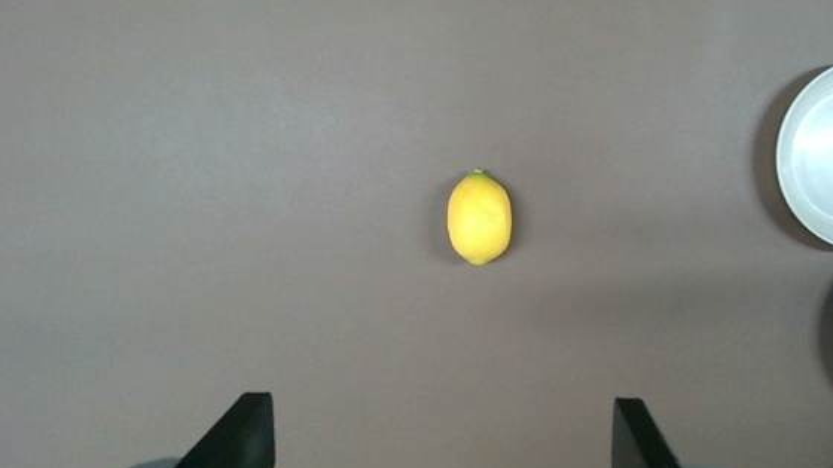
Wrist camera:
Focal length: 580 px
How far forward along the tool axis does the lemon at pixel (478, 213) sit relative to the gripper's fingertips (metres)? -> ~0.382 metres
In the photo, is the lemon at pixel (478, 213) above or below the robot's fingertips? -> Above
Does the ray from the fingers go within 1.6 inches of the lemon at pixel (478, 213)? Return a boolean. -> True
